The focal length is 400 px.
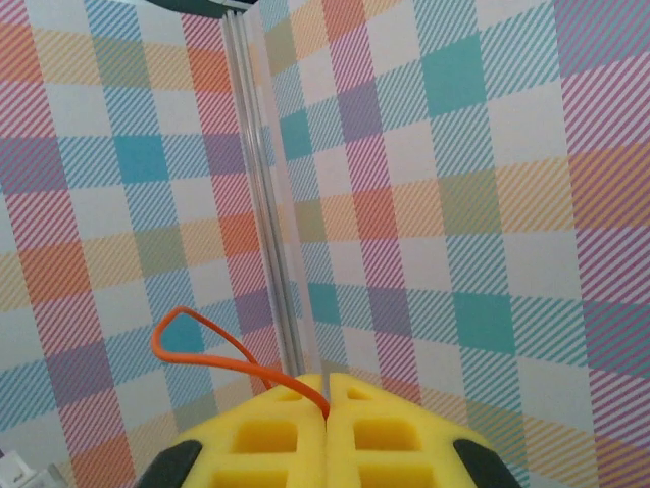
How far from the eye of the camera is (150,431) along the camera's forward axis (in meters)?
0.732

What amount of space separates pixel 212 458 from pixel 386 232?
642 mm

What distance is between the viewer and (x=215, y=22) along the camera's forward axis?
0.850 meters

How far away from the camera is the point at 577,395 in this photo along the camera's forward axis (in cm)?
51.1

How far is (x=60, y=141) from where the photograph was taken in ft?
2.142

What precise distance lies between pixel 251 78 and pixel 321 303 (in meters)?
0.512

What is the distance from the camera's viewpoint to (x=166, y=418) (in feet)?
2.466

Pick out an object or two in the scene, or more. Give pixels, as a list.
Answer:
- orange cable (207, 324)

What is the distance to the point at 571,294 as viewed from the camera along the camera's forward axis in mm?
493

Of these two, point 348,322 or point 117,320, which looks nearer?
point 117,320

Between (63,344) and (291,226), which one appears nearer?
(63,344)

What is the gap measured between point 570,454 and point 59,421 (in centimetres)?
76.3

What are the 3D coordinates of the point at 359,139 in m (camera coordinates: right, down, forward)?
(0.060, -0.180, 0.691)

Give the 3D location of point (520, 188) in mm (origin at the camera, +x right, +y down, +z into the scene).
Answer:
(251, -71, 515)

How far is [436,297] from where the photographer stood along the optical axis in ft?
2.096

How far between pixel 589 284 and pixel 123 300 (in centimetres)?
71.6

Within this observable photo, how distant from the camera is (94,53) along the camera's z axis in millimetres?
692

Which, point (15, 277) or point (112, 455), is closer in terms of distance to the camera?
point (15, 277)
